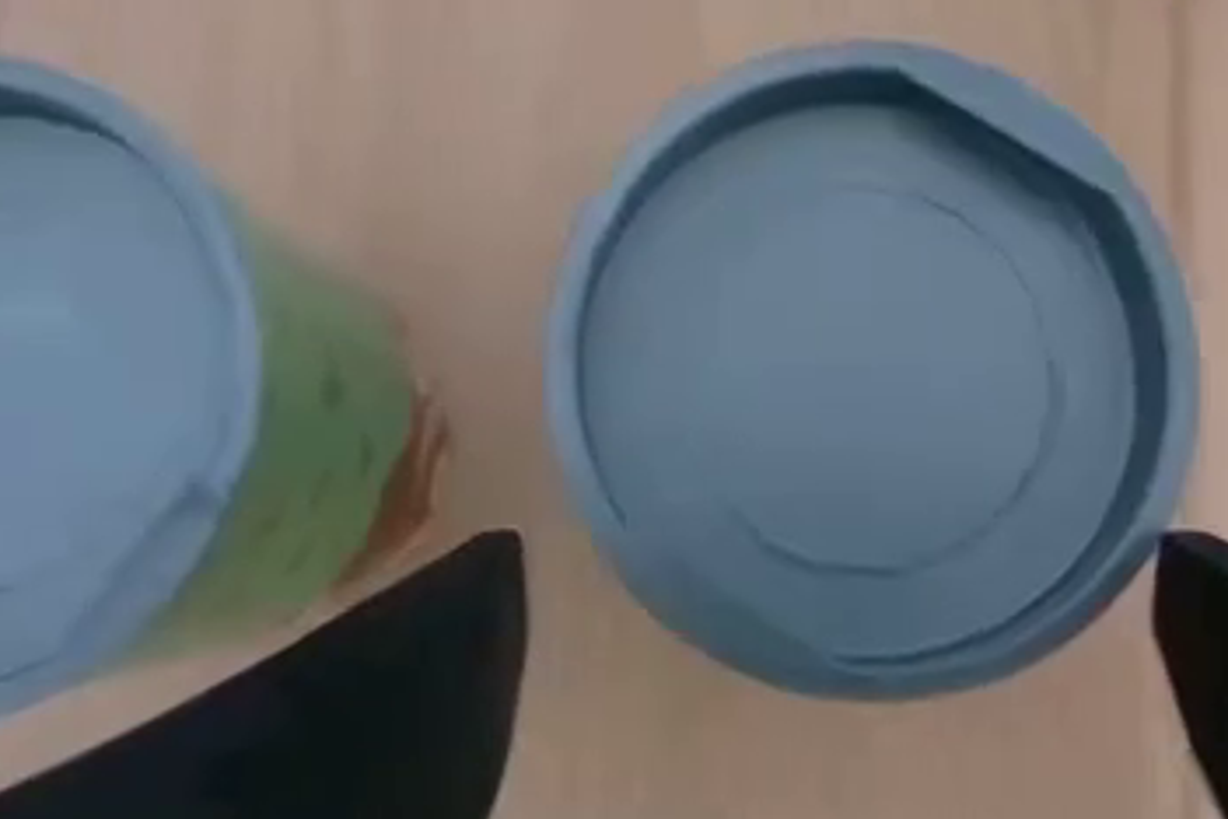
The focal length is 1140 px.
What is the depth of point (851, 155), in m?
0.121
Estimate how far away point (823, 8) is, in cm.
25.6
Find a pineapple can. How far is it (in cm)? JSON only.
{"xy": [865, 372], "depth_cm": 11.8}
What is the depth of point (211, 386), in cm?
11.5
